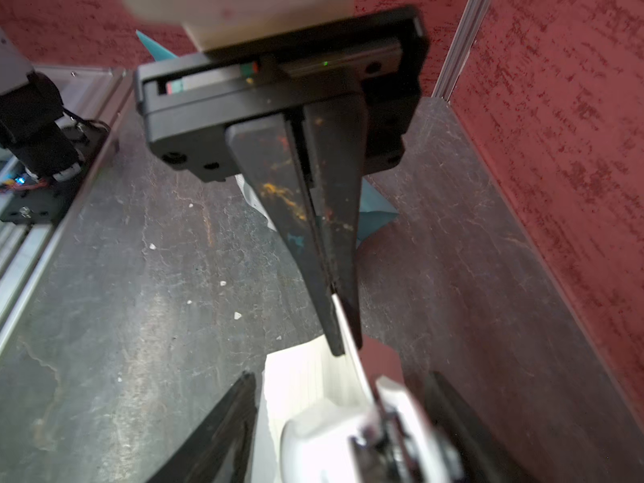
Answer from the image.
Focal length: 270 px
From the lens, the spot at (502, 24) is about fifty-two centimetres away.
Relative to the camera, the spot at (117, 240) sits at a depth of forty centimetres.
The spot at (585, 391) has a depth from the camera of thirty-two centimetres.
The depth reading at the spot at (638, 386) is thirty-three centimetres.
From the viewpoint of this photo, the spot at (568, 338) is thirty-six centimetres away.
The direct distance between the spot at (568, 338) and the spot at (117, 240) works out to sixty-four centimetres.
